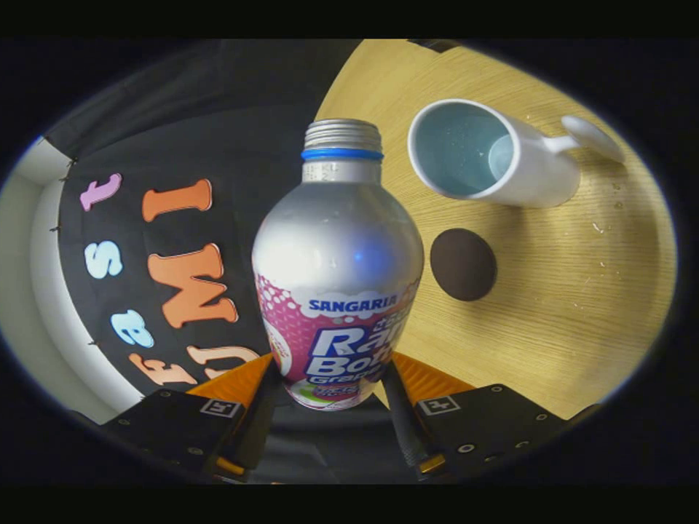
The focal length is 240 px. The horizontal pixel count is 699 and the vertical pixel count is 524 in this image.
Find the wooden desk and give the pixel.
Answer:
(579, 306)

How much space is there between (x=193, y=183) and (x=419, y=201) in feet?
2.161

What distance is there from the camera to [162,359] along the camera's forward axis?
469mm

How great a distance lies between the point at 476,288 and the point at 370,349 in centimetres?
18.8

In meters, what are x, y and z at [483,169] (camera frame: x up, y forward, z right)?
(0.119, 0.174, 0.134)

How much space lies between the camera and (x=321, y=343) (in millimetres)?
76

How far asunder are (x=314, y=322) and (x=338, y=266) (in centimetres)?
2.5

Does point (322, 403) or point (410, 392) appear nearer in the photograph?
point (410, 392)

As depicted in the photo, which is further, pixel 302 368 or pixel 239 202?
pixel 239 202

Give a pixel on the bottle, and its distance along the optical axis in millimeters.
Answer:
(337, 269), 64 millimeters

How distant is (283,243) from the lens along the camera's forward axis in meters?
0.066

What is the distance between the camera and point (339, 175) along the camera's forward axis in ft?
0.232

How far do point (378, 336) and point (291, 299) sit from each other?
0.121 feet

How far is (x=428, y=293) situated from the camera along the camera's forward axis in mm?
304

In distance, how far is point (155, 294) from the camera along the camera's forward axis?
48.4 centimetres

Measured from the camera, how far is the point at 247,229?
59.6 centimetres

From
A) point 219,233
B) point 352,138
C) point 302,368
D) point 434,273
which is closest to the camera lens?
point 352,138

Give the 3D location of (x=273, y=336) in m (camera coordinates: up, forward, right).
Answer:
(-0.040, 0.087, -0.031)

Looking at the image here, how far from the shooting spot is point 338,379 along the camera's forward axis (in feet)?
0.299
